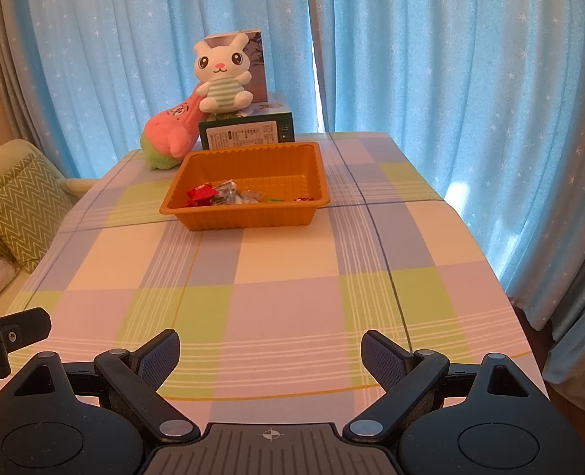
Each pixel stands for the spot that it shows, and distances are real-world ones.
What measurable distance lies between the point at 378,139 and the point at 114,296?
0.753 m

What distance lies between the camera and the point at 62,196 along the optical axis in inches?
45.28

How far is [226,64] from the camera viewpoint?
0.621 meters

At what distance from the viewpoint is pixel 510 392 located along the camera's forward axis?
6.7 cm

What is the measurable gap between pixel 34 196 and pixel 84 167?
367 millimetres

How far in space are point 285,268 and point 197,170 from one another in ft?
1.058

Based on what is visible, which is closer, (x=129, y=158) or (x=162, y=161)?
(x=162, y=161)

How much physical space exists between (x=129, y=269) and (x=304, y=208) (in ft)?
0.991

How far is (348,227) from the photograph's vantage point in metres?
0.542

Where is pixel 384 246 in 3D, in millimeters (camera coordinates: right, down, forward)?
(143, 13, 495)

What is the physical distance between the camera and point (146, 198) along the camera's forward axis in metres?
0.664

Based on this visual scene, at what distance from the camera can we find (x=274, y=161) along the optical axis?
0.655 metres

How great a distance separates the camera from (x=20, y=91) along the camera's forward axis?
3.446 feet

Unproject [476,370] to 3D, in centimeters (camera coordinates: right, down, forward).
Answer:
(5.5, 3.8, 7.9)

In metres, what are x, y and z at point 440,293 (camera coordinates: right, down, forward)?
(0.205, 0.074, 0.410)

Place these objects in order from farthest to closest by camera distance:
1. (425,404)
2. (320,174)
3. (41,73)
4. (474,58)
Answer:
(41,73)
(474,58)
(320,174)
(425,404)

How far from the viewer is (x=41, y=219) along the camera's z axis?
1.035 m

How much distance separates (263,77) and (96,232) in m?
0.525

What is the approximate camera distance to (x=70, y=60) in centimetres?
99.3

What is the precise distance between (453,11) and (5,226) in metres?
1.682

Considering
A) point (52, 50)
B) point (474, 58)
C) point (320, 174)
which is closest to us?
point (320, 174)

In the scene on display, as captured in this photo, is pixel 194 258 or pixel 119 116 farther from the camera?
pixel 119 116

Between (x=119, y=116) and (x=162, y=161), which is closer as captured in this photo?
(x=162, y=161)
